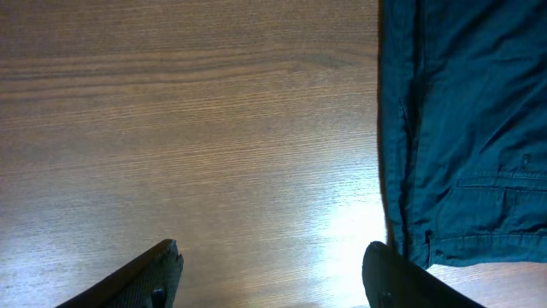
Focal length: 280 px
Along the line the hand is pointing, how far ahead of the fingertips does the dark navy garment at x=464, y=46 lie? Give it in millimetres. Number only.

218

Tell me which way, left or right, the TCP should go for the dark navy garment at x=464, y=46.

right

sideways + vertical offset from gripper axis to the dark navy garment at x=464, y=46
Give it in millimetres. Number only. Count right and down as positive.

[188, -55]

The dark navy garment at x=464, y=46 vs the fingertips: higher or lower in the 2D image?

higher

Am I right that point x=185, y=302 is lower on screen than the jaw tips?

yes

